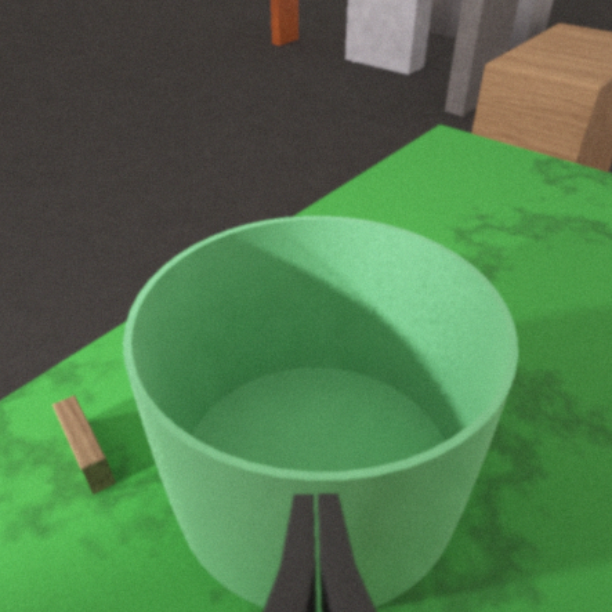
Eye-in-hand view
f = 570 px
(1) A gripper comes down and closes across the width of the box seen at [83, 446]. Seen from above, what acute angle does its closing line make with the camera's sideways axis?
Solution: about 34°
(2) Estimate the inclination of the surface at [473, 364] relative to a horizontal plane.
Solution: about 89°
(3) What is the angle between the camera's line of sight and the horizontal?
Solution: about 39°
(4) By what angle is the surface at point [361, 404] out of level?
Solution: about 0°
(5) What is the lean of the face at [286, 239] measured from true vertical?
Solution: about 0°
